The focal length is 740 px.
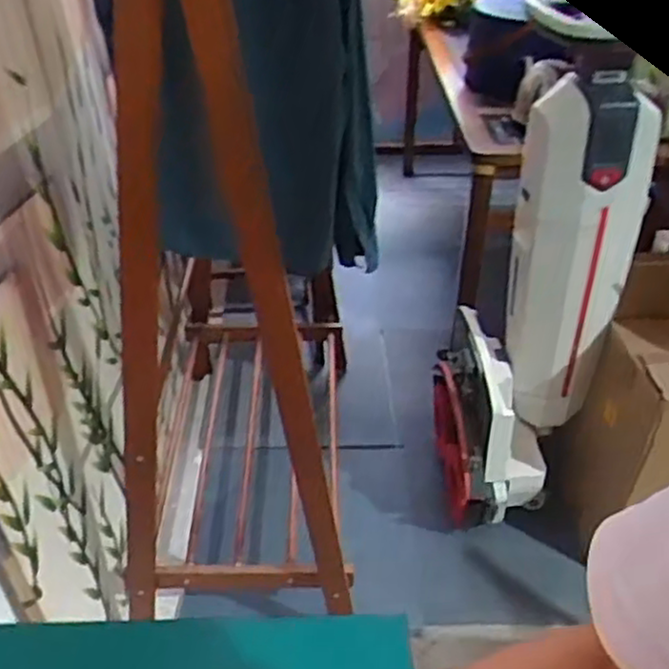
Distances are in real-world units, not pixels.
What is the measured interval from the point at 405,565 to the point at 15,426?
0.919 metres

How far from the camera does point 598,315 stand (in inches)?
59.60

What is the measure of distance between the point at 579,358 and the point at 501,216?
44.6cm

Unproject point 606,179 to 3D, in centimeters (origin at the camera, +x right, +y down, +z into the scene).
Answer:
(48.4, -27.6, 130.6)

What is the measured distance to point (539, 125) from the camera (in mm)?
1399

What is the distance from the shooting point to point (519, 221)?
4.800 ft

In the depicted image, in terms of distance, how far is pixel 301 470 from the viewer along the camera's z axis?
1.180m

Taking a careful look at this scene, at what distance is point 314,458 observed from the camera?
118.0cm

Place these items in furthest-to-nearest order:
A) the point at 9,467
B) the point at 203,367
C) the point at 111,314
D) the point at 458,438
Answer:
the point at 203,367, the point at 458,438, the point at 111,314, the point at 9,467

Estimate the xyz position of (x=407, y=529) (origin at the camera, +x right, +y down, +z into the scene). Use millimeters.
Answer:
(174, 465, 1763)

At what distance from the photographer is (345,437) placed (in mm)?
1974

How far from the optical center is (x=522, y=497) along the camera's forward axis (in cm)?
165.4

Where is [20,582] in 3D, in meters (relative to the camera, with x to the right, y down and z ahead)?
(-0.497, 0.393, 1.177)

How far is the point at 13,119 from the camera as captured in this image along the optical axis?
3.439 feet

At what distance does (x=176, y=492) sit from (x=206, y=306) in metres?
0.902

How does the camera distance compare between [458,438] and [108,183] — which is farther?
[458,438]

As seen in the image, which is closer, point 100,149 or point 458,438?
point 100,149

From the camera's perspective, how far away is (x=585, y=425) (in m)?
1.674

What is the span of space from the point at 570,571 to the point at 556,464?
0.238m

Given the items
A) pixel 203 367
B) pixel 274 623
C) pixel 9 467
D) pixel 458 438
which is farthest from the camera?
pixel 203 367

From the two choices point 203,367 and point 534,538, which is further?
point 203,367

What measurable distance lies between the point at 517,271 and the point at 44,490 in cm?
101.7

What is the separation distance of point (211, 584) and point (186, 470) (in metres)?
0.440
